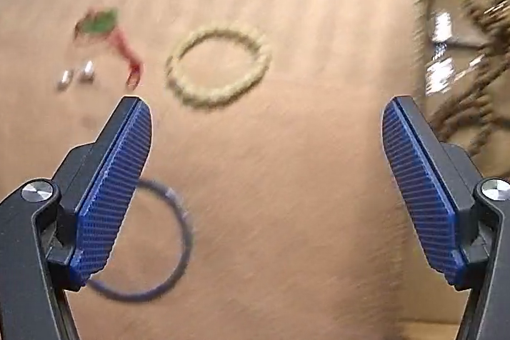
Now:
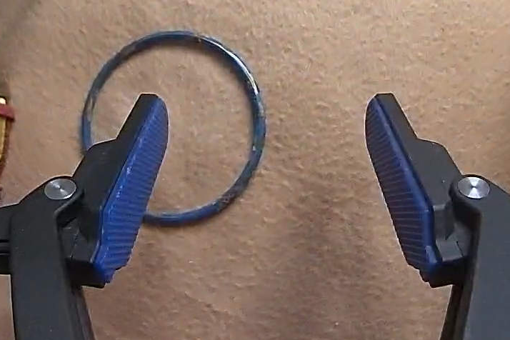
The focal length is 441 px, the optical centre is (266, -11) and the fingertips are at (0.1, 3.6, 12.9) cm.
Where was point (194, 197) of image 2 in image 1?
[145, 280]
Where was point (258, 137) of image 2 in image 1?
[187, 240]
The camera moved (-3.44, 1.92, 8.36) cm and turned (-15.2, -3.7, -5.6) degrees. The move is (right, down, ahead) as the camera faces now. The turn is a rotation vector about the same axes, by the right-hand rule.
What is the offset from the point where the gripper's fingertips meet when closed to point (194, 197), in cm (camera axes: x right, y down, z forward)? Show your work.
Same point in image 1: (145, 280)
Lens distortion: too large to triangulate
Depth by eye ≈ 14.0 cm
Right of the camera ≈ -2.5 cm
Down from the camera ≈ 7.3 cm
From the fingertips = (right, down, depth) - fingertips = (-2.5, 7.3, 14.0) - (0.1, 3.6, 12.9) = (-2.6, 3.7, 1.1) cm
Would the fingertips close on that exact spot? no
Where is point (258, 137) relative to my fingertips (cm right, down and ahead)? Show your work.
Same point in image 1: (187, 240)
Lens distortion: too large to triangulate
Depth by eye ≈ 14.6 cm
Right of the camera ≈ -0.3 cm
Down from the camera ≈ 5.1 cm
From the fingertips = (right, down, depth) - fingertips = (-0.3, 5.1, 14.6) - (0.1, 3.6, 12.9) = (-0.4, 1.5, 1.7) cm
Would the fingertips close on that exact spot? no
